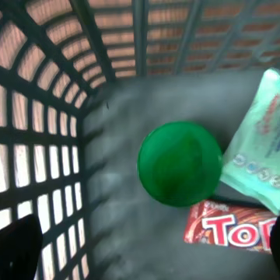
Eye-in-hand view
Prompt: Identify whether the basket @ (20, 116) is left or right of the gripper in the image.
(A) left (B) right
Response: (A)

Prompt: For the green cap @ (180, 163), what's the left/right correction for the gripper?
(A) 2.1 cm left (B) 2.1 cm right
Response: (B)

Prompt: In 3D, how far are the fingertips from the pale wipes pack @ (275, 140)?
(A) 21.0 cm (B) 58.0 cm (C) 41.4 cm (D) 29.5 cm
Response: (A)

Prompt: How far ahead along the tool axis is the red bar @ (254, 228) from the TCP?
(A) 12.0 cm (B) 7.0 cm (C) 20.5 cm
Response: (A)

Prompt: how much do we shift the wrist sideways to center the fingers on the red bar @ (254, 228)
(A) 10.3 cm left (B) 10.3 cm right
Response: (B)

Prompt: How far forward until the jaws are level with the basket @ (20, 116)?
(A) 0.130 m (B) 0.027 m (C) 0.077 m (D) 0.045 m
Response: (C)

